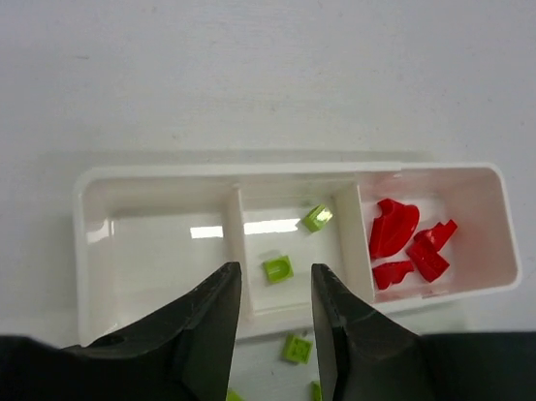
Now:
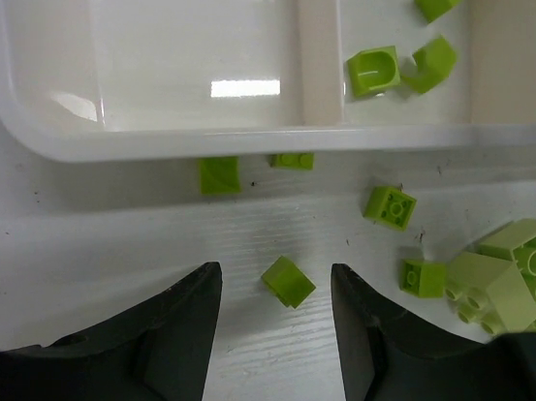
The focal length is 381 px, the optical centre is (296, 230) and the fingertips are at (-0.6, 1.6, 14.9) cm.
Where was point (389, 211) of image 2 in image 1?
[296, 351]
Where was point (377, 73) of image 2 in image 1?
[279, 271]
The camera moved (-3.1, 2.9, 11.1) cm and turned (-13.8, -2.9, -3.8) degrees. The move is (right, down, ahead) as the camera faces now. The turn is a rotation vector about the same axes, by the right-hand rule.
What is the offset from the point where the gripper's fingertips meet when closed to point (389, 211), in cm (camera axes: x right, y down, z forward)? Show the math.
In image 1: (296, 351)
Lens distortion: small
Without the rotation = (296, 351) rotated by (13.8, 2.9, 3.8) degrees = (310, 256)
Shift in x = 310 - 389 = -79 px
Pixels from centre = 310 - 296 = 14 px
Depth = (focal length · move right - pixels from centre · move ahead) / shift = (381 · (-3.1) - 14 · 11.1) / (-79) = (-1181.1 - 155.4) / (-79) = -1336.5 / (-79) = 16.9 cm
Right of the camera = (x - centre x) · depth / focal length = (389 - 296) · 16.9 / 381 = 4.1 cm
Down from the camera = (y - centre y) · depth / focal length = (211 - 230) · 16.9 / 381 = -0.8 cm
Offset = (right, down, depth) - fingertips = (4.1, -0.8, 16.9) - (-0.6, 1.6, 14.9) = (4.7, -2.4, 2.0) cm
Is that point where the fingertips would close? no
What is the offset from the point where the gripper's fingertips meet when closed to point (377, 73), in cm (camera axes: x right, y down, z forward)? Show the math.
In image 1: (279, 271)
Lens distortion: small
Without the rotation = (279, 271) rotated by (13.8, 2.9, 3.8) degrees = (299, 178)
Shift in y = 178 - 73 = 105 px
Pixels from centre = 178 - 230 = -52 px
Depth = (focal length · move down - pixels from centre · move ahead) / shift = (381 · 2.9 - (-52) · 11.1) / 105 = (1104.9 - (-577.2)) / 105 = 1682.1 / 105 = 16.0 cm
Right of the camera = (x - centre x) · depth / focal length = (377 - 296) · 16.0 / 381 = 3.4 cm
Down from the camera = (y - centre y) · depth / focal length = (73 - 230) · 16.0 / 381 = -6.6 cm
Offset = (right, down, depth) - fingertips = (3.4, -6.6, 16.0) - (-0.6, 1.6, 14.9) = (4.0, -8.2, 1.1) cm
Is that point where the fingertips would close? no
